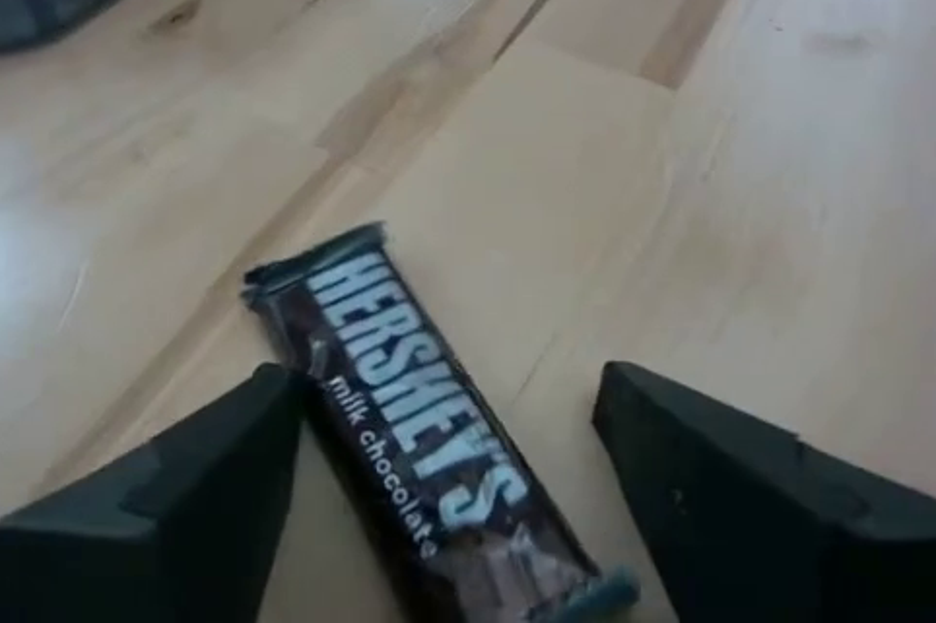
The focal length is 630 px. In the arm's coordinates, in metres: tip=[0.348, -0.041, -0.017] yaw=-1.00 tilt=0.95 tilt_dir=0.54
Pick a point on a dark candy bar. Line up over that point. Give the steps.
Dark candy bar: pixel (490, 563)
Going straight down, the gripper lands at: (456, 389)
Gap right in the image: about 0.002 m
Gap up in the image: about -0.031 m
Image right, in the arm's axes = (cos(yaw), sin(yaw)) = (cos(-1.00), sin(-1.00)) = (0.540, -0.841)
Image up, in the arm's axes = (-sin(yaw), cos(yaw)) = (0.841, 0.540)
Move = gap right * image right + gap up * image up = 0.002 * (0.540, -0.841) + (-0.031) * (0.841, 0.540) = (-0.025, -0.018) m
Goal = tip + move = (0.348, -0.041) + (-0.025, -0.018) = (0.323, -0.059) m
Length of the move = sqrt((-0.025)^2 + (-0.018)^2) = 0.031 m
Lined up before moving (within 0.02 m)? 0.031 >= 0.02, so no
